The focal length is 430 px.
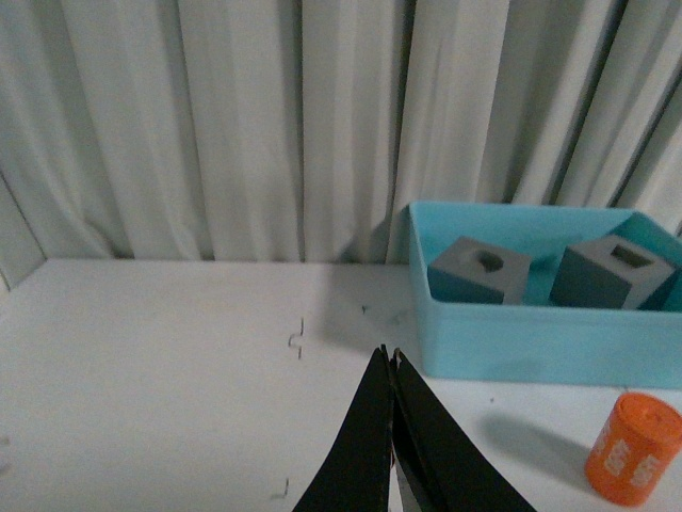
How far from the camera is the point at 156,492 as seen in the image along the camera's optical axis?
0.346 metres

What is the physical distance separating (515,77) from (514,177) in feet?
0.437

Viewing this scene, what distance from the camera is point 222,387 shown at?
0.441m

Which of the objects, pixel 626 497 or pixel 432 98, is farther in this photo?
pixel 432 98

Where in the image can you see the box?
[534,341]

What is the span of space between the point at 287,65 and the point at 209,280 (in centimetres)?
30.4

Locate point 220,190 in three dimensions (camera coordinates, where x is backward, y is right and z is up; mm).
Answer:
(-564, -160, 95)

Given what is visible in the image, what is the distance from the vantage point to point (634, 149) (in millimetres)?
545

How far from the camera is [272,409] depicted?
41.8 cm

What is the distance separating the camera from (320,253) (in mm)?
636

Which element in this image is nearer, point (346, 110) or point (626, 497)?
point (626, 497)

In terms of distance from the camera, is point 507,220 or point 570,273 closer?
point 570,273

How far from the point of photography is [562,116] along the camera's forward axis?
52.0 centimetres

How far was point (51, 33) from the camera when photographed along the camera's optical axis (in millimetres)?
474

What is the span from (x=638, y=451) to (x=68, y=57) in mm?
675

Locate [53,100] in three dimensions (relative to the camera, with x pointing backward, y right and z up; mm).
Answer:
(-510, -347, 195)

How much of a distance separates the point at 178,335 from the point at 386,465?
1.604ft

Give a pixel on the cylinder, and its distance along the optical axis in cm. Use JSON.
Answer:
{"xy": [634, 449], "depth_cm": 30.6}

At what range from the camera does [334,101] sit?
1.622 ft
